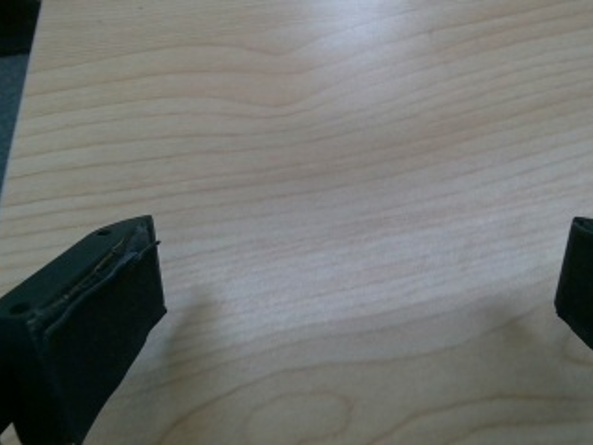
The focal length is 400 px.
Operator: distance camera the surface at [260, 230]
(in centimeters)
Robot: 13.5cm
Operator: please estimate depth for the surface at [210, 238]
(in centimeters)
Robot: 13.6cm
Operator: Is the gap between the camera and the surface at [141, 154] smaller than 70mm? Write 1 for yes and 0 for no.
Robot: 0
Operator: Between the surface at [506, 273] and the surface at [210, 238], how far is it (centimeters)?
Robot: 9.6cm
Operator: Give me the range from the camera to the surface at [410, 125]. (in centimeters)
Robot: 14.9cm
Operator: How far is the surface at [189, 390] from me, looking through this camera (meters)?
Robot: 0.117m
